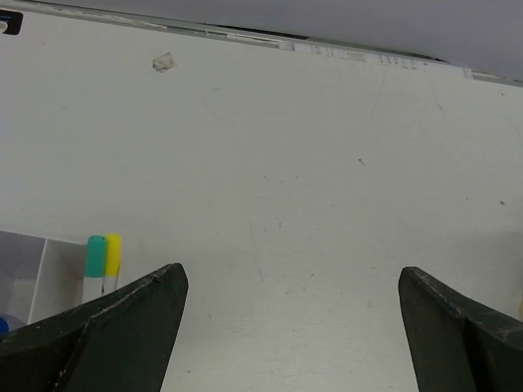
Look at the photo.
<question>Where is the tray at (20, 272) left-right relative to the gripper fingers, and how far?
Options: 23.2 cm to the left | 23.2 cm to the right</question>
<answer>23.2 cm to the left</answer>
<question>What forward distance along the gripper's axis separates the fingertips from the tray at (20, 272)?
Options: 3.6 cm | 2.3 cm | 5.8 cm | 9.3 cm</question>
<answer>9.3 cm</answer>
